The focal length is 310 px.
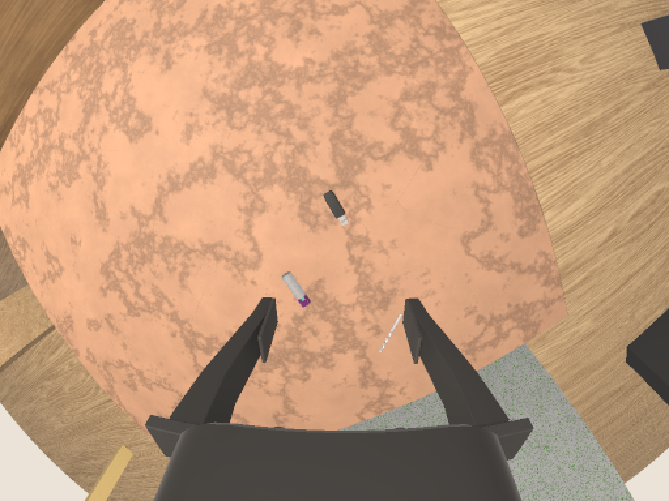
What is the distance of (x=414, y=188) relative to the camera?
1.207 feet

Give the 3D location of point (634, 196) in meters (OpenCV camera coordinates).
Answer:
(1.348, -0.244, 0.929)

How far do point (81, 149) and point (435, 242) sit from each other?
21.63 inches

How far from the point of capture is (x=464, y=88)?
1.066ft

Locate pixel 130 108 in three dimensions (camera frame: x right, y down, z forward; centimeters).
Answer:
(-28.8, -20.0, 34.3)

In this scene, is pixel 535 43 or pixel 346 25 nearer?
pixel 346 25

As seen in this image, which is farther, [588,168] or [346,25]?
[588,168]

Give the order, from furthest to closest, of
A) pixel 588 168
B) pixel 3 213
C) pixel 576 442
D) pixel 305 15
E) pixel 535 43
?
pixel 588 168 → pixel 535 43 → pixel 576 442 → pixel 3 213 → pixel 305 15

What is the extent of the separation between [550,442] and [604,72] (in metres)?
1.35

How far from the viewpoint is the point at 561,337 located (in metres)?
1.15

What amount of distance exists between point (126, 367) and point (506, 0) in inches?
60.87

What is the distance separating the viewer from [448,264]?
1.299ft

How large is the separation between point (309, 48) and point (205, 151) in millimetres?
182

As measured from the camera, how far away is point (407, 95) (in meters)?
0.33

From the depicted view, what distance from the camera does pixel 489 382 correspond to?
79.1cm

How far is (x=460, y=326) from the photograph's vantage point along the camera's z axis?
0.42 metres

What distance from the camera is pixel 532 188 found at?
0.36 metres
